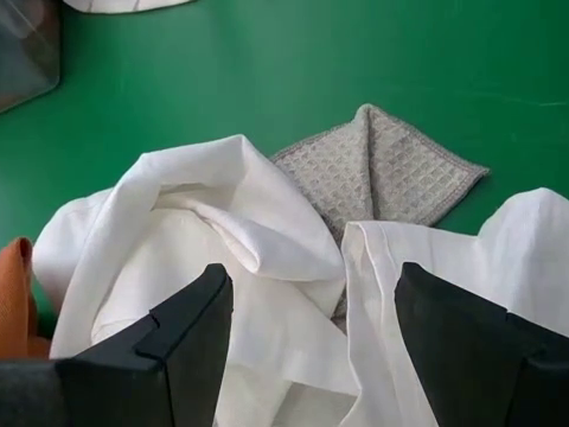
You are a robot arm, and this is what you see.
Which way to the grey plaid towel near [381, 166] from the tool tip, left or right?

right

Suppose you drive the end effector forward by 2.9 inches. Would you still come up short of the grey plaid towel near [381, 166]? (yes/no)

yes

